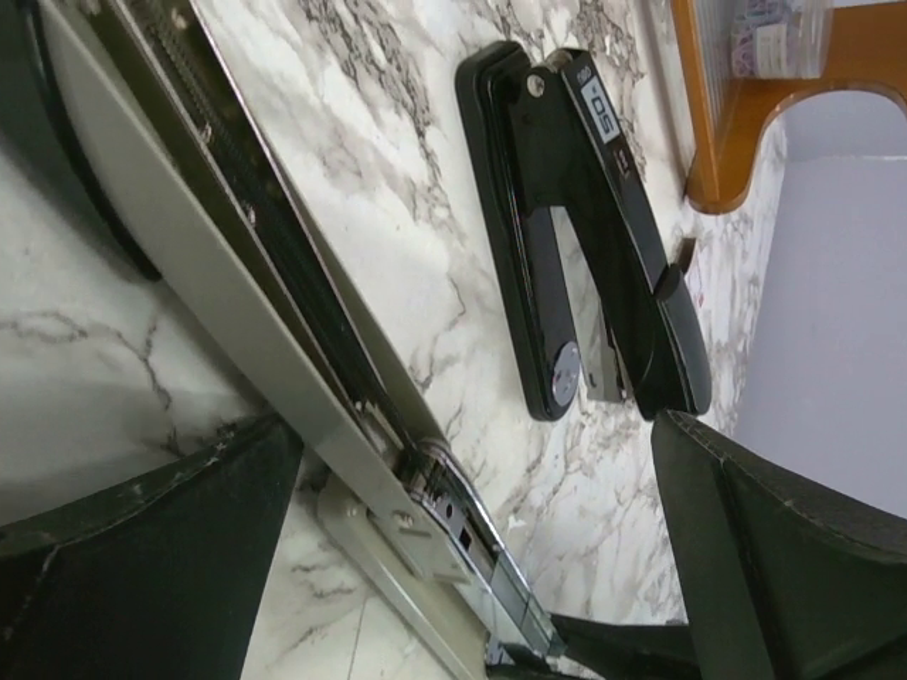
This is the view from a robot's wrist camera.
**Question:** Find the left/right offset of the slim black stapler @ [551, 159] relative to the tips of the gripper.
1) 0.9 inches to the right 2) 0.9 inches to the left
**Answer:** 1

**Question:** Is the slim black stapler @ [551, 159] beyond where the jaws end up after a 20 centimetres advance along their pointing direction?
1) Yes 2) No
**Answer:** 2

